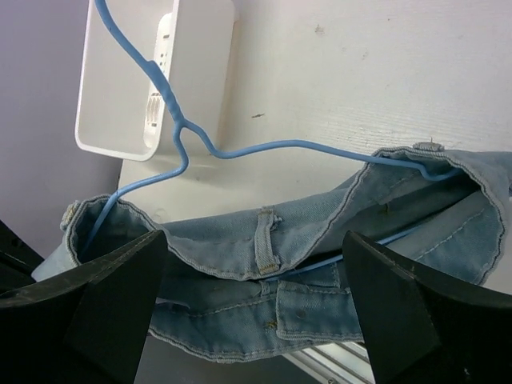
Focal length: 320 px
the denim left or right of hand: left
